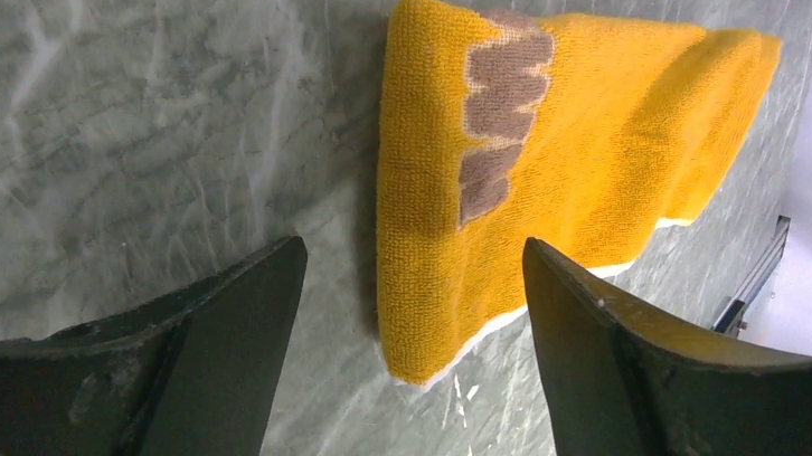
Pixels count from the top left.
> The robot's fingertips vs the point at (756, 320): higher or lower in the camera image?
higher
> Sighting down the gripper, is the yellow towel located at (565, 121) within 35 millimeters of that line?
no
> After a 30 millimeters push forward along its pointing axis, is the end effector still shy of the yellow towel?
yes
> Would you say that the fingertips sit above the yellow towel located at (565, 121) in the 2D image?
no
